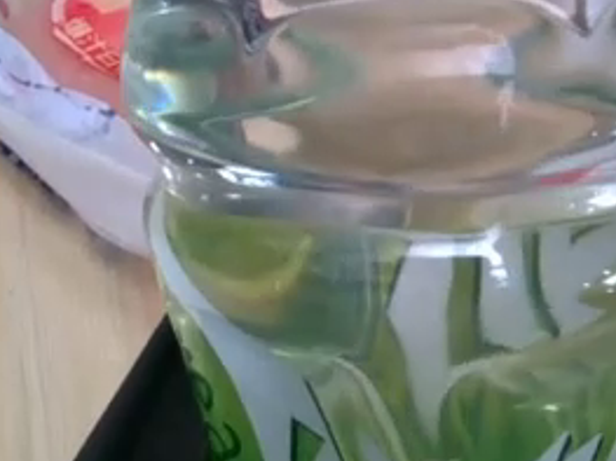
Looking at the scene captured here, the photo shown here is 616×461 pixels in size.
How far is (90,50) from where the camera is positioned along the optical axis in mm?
323

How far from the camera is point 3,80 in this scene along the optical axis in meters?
0.303

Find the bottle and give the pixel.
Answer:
(432,347)

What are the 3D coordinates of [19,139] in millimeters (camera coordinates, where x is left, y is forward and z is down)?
(110, 309, -34)

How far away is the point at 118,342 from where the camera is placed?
0.340 meters

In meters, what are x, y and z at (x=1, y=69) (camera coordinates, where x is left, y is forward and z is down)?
(0.114, 0.304, -0.060)

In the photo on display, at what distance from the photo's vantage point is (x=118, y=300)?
356mm

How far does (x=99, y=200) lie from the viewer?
1.095 ft

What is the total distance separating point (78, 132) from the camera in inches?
12.23

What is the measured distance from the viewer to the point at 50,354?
292mm

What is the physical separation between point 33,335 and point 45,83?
0.101 m

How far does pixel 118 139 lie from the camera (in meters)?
0.315
